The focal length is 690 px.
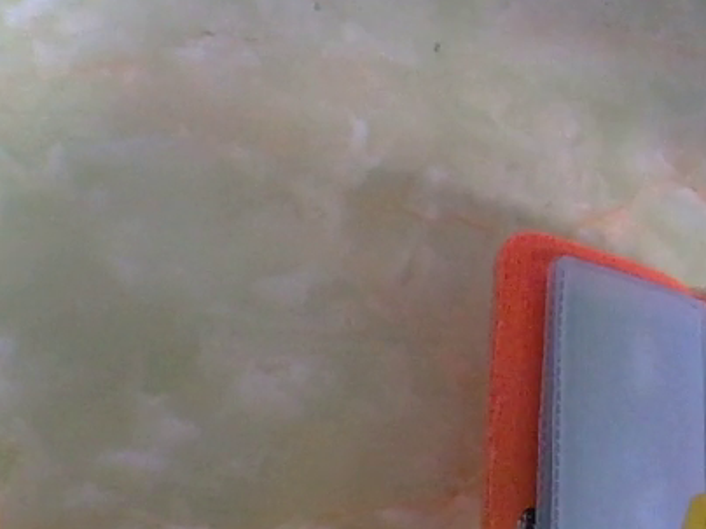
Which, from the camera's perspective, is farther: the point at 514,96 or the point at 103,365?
the point at 514,96

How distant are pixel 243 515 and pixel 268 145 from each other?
0.233 feet

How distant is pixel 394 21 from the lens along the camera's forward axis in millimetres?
151

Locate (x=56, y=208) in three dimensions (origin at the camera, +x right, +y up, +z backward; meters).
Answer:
(-0.053, 0.010, -0.121)

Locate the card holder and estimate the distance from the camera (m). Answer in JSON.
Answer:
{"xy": [626, 446], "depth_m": 0.125}

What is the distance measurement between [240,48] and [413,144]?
0.135 ft

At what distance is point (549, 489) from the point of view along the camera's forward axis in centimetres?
11.4

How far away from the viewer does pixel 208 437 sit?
0.125 metres

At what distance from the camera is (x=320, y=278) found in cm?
13.7

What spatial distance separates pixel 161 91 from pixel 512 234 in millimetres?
81

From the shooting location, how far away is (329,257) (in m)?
0.138

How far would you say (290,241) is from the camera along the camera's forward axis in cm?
13.6

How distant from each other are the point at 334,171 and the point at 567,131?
0.060 meters

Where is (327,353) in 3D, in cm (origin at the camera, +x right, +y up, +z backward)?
(-0.5, -1.8, -13.6)

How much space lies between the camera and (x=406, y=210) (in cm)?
14.6

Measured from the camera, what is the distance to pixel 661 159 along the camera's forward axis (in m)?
0.174

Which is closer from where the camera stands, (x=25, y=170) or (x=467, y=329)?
(x=25, y=170)

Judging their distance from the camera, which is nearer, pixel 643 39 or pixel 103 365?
pixel 103 365
